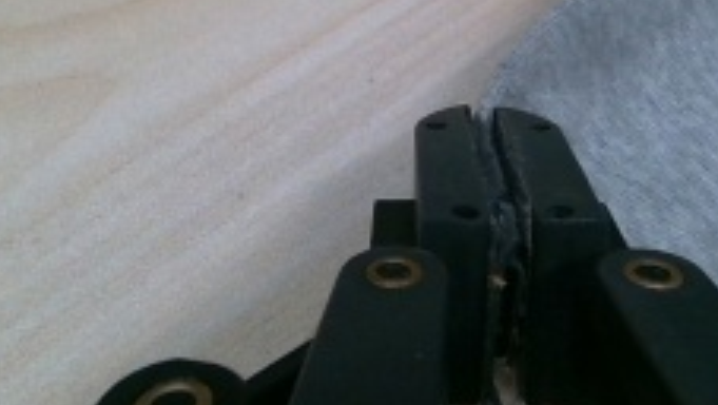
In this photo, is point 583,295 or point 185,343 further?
point 185,343

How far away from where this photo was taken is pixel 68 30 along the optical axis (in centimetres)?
13.1

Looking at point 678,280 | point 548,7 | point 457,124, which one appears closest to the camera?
point 678,280

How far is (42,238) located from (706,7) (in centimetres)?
12.5

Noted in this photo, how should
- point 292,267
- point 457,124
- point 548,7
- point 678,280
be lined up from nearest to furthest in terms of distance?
point 678,280
point 457,124
point 292,267
point 548,7

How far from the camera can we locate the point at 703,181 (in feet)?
0.35

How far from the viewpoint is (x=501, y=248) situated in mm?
82

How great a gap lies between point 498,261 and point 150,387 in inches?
1.56

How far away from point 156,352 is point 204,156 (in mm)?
33

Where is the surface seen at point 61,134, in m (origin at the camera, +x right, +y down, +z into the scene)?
(-0.051, -0.012, 0.123)

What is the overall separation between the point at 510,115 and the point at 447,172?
0.054 feet

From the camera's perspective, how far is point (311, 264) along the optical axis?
11.6 cm

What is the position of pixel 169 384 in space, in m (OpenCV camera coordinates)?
(-0.017, 0.016, 0.065)

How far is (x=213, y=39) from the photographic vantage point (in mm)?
131

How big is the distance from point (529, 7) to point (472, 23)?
0.01 m

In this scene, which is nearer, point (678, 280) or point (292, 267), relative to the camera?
point (678, 280)

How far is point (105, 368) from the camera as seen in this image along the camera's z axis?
0.11 meters

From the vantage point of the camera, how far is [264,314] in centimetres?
11.3

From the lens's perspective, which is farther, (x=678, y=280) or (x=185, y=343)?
(x=185, y=343)

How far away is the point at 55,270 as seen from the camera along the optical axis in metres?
0.12

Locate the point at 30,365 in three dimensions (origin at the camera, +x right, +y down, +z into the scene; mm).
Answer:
(-49, 24, 110)

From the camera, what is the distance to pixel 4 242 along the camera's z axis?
116 millimetres
